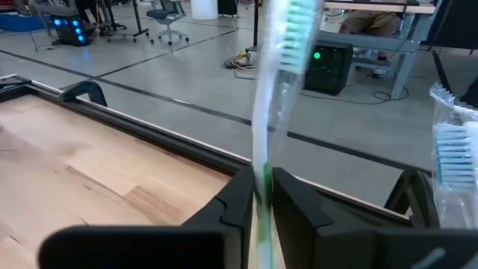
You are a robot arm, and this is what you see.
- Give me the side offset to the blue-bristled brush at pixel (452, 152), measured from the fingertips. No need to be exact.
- right by 9 cm
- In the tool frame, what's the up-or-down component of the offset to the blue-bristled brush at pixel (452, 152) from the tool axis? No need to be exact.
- up by 1 cm
